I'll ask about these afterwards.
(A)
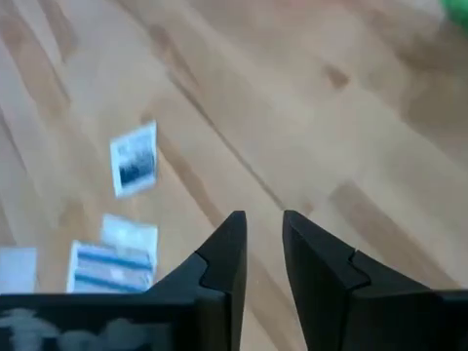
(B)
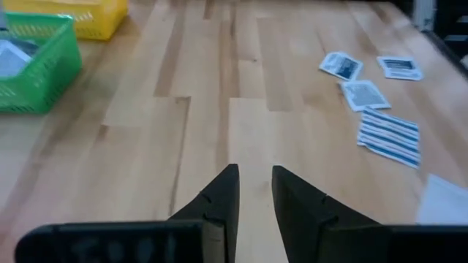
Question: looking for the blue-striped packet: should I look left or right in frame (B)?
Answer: Right

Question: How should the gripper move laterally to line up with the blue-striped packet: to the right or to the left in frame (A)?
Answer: Left

